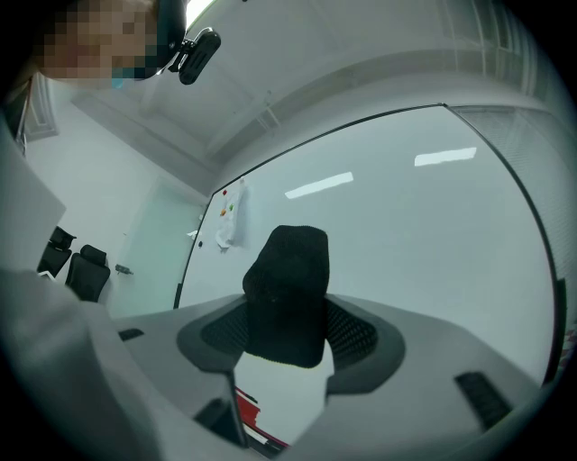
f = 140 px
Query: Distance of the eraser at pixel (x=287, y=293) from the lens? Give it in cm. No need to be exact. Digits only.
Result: 10
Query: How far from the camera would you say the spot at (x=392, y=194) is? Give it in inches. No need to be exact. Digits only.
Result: 8
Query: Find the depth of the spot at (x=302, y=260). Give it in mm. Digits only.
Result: 107
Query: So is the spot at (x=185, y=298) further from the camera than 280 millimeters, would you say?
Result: yep
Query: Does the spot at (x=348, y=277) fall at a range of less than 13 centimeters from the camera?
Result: nope
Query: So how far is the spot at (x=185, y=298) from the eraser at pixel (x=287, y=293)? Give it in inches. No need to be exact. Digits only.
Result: 25
